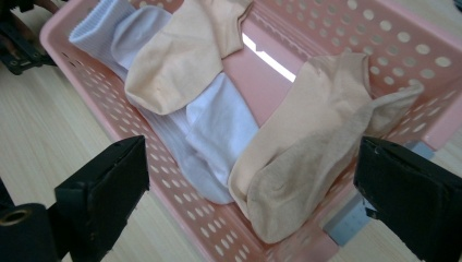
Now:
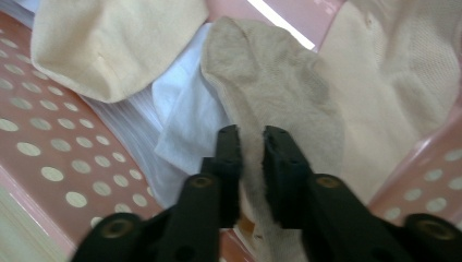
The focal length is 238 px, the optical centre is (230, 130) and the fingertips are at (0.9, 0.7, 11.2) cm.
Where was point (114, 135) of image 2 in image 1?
[158, 137]
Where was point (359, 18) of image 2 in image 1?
[313, 70]
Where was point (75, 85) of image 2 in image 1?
[145, 103]
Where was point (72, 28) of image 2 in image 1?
[146, 74]
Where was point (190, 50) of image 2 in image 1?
[210, 88]
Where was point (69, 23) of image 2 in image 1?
[145, 71]
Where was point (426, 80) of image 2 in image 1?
[353, 105]
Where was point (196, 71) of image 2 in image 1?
[213, 98]
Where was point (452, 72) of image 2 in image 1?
[366, 100]
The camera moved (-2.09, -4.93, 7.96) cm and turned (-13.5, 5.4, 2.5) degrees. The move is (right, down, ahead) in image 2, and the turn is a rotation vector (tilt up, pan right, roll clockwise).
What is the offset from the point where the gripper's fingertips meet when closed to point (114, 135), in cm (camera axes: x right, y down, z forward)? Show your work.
Match in image 1: (158, 137)
Lens distortion: small
Without the rotation = (158, 137) rotated by (13.5, -5.4, -2.5) degrees = (130, 83)
Parallax in y = 83 - 135 = -52 px
Pixels from centre = 83 - 130 = -47 px
Depth = (focal length * move down - pixels from centre * move ahead) / parallax = (238 * (-4.93) - (-47) * 7.96) / (-52) = (-1173.34 - (-374.12)) / (-52) = -799.22 / (-52) = 15.4 cm
Right of the camera = (x - centre x) * depth / focal length = (114 - 230) * 15.4 / 238 = -7.5 cm
Down from the camera = (y - centre y) * depth / focal length = (135 - 130) * 15.4 / 238 = 0.3 cm
Offset = (right, down, depth) - fingertips = (-7.5, 0.3, 15.4) - (0.9, 0.7, 11.2) = (-8.4, -0.4, 4.2) cm
Between the fingers? no
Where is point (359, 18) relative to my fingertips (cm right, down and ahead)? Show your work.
Match in image 1: (313, 70)
Lens distortion: small
Without the rotation = (313, 70) rotated by (13.5, -5.4, -2.5) degrees = (291, 5)
Parallax in x = 291 - 359 = -68 px
Pixels from centre = 291 - 230 = 61 px
Depth = (focal length * move right - pixels from centre * move ahead) / parallax = (238 * (-2.09) - 61 * 7.96) / (-68) = (-497.42 - 485.56) / (-68) = -982.98 / (-68) = 14.5 cm
Right of the camera = (x - centre x) * depth / focal length = (359 - 230) * 14.5 / 238 = 7.9 cm
Down from the camera = (y - centre y) * depth / focal length = (18 - 130) * 14.5 / 238 = -6.8 cm
Offset = (right, down, depth) - fingertips = (7.9, -6.8, 14.5) - (0.9, 0.7, 11.2) = (7.0, -7.5, 3.3) cm
Between the fingers? no
